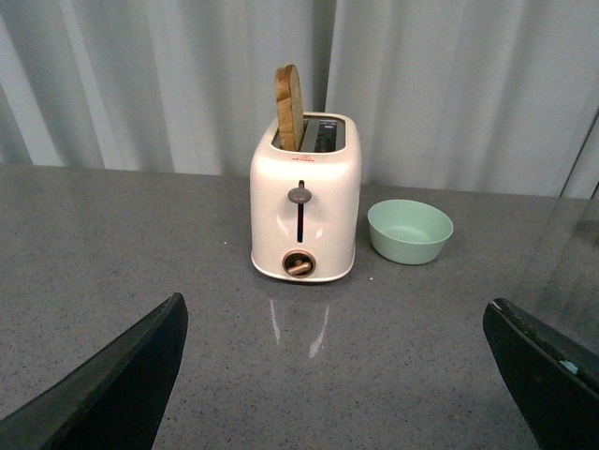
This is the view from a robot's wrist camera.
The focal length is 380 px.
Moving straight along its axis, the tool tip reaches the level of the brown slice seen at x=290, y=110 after 37 centimeters.
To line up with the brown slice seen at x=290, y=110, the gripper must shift left.
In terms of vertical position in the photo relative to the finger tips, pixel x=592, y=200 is further up.
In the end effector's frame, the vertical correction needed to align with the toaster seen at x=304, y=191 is 9 centimeters down.
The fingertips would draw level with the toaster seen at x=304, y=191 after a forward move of 27 centimeters.
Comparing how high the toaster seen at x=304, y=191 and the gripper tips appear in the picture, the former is higher.
